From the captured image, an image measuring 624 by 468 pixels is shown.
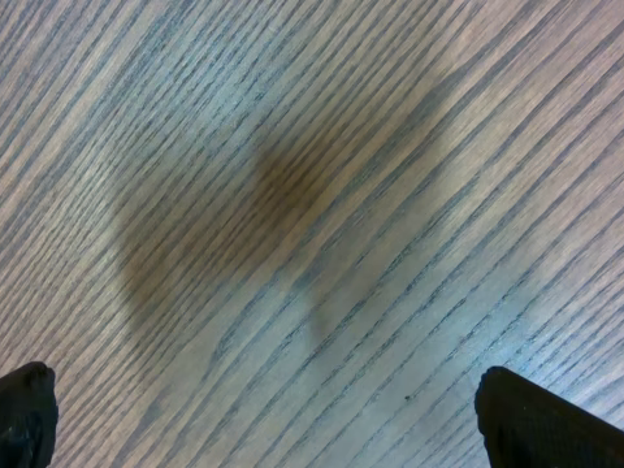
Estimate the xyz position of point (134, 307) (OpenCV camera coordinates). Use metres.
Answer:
(-0.068, 0.028, 0.157)

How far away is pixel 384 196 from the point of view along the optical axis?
0.151m

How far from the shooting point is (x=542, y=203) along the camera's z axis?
0.506 ft

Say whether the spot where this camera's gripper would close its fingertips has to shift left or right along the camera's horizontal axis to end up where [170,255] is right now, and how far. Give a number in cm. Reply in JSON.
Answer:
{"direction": "left", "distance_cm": 4.4}

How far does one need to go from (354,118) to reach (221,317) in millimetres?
87

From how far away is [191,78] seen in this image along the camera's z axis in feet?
0.456

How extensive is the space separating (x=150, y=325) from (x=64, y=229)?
48 mm

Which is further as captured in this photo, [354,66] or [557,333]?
[557,333]

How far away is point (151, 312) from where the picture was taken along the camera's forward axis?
15.8cm

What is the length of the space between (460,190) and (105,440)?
17.3 cm

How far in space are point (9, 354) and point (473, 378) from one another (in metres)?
0.185

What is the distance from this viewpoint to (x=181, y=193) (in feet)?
0.484

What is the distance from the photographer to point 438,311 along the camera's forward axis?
0.162 meters

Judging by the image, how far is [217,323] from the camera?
0.160 metres

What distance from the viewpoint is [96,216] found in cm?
14.8

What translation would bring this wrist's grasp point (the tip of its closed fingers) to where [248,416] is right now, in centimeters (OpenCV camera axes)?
(-1.7, 4.0, 7.5)

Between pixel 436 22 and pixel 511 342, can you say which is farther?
pixel 511 342

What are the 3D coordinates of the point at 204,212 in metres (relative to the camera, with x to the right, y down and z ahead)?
(-0.039, -0.008, 0.150)

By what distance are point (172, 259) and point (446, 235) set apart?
3.94 inches

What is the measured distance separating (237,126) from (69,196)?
67 mm

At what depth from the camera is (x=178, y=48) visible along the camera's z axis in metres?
0.137

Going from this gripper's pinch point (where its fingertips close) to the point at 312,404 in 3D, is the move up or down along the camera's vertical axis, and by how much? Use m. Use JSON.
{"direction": "down", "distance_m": 0.034}

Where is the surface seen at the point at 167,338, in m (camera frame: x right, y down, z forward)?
(-0.057, 0.041, 0.160)

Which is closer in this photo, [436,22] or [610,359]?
[436,22]

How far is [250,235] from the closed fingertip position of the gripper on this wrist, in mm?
68
